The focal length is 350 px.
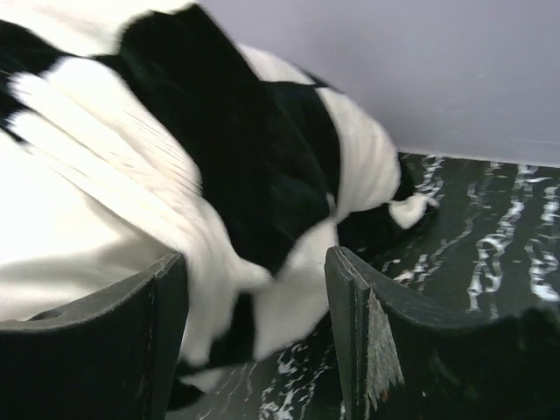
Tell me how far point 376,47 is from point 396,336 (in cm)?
49.7

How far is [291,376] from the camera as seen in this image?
1.355 ft

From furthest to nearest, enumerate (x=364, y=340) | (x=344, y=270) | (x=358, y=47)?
(x=358, y=47) > (x=344, y=270) > (x=364, y=340)

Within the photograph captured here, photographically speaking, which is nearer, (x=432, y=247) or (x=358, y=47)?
(x=432, y=247)

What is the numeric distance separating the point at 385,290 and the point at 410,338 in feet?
0.084

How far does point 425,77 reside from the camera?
464mm

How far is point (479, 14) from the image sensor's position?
1.207ft

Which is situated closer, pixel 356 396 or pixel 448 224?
pixel 356 396

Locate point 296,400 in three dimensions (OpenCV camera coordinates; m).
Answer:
(0.018, 0.215, 0.392)

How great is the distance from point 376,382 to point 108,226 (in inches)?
4.85

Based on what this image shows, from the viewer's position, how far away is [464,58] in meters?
0.412

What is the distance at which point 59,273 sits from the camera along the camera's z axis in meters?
0.146

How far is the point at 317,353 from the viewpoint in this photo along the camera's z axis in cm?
41.7

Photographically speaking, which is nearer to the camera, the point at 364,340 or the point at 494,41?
the point at 364,340

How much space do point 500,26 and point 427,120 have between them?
16.1 centimetres

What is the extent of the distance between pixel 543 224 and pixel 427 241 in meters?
0.125

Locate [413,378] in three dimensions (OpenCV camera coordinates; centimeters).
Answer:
(2.6, 3.3, 6.8)

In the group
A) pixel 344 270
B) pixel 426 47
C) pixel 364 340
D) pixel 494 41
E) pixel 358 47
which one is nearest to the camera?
pixel 364 340

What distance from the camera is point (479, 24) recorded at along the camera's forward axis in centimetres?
37.4

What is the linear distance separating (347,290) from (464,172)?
45.8cm

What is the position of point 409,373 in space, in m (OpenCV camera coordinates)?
(0.026, 0.033, 0.069)

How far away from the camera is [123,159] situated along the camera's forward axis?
0.506 ft

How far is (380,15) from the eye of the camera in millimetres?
444
